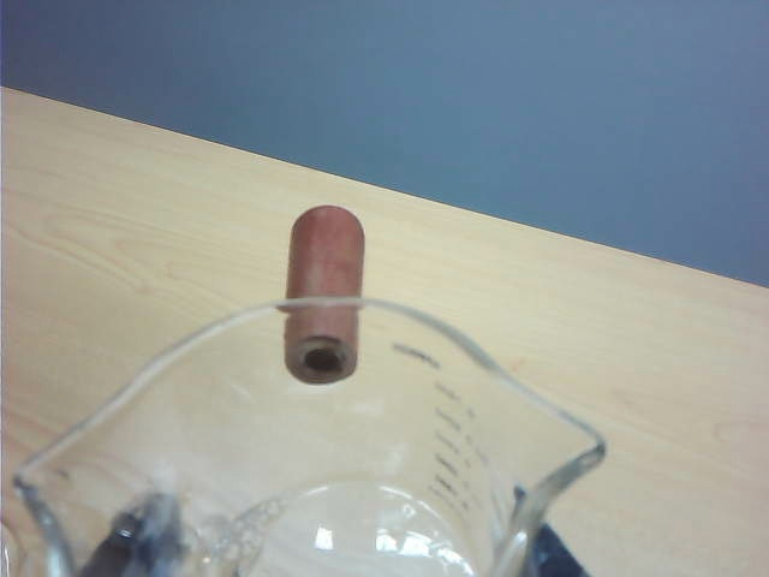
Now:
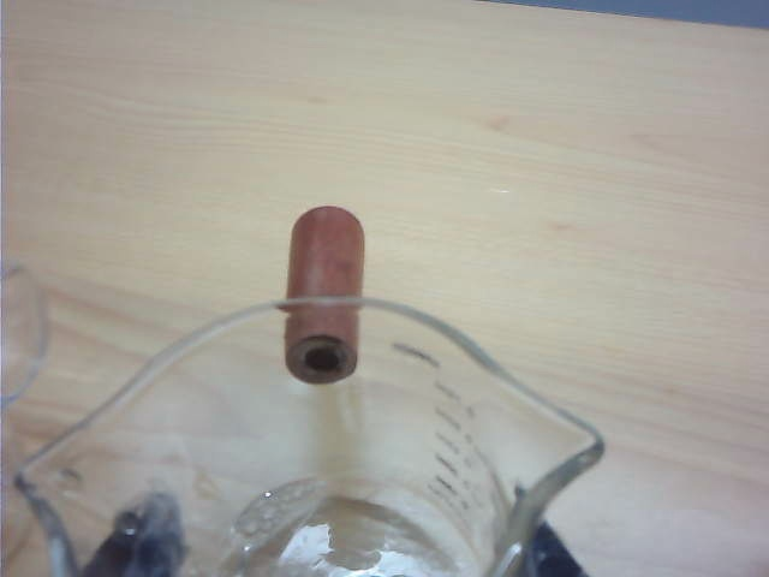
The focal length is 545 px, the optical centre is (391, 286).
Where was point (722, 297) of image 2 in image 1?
[653, 559]
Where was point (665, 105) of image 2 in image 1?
[644, 359]
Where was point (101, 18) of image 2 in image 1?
[223, 210]
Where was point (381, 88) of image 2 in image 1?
[431, 315]
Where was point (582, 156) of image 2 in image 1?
[574, 408]
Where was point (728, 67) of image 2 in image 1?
[702, 321]
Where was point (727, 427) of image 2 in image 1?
out of view
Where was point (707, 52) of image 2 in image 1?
[687, 300]
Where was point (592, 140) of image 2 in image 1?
[584, 391]
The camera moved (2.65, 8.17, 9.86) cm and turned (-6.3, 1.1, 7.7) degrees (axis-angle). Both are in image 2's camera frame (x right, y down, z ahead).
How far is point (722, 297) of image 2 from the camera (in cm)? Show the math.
Same point in image 1: (653, 559)
Lens distortion: small
Corrected for the turn = (653, 559) rotated by (6.3, -1.1, -7.7) degrees = (658, 452)
Shift in y = 452 - 297 = 155 px
Pixels from centre = 452 - 286 = 166 px
Depth = (focal length * move down - pixels from centre * move ahead) / shift = (545 * 8.17 - 166 * 9.86) / 155 = (4452.65 - 1636.76) / 155 = 2815.89 / 155 = 18.2 cm
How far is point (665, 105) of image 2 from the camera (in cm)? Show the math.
Same point in image 1: (644, 359)
Lens distortion: small
Corrected for the turn = (644, 359) rotated by (6.3, -1.1, -7.7) degrees = (634, 265)
Shift in y = 265 - 105 = 160 px
Pixels from centre = 265 - 286 = -21 px
Depth = (focal length * move down - pixels from centre * move ahead) / shift = (545 * 8.17 - (-21) * 9.86) / 160 = (4452.65 - (-207.06)) / 160 = 4659.71 / 160 = 29.1 cm
